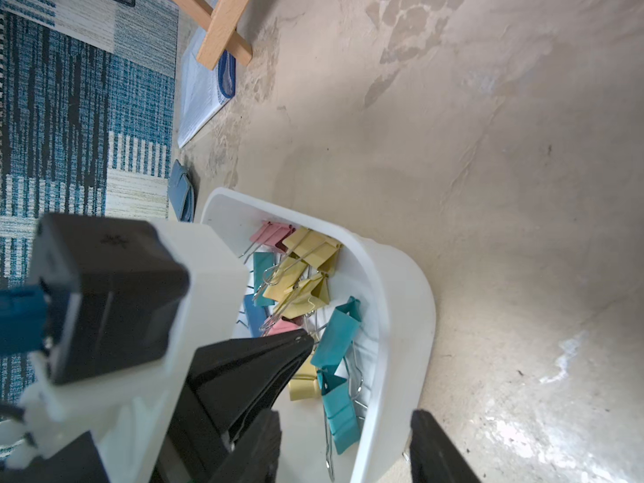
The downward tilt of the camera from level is 39 deg.
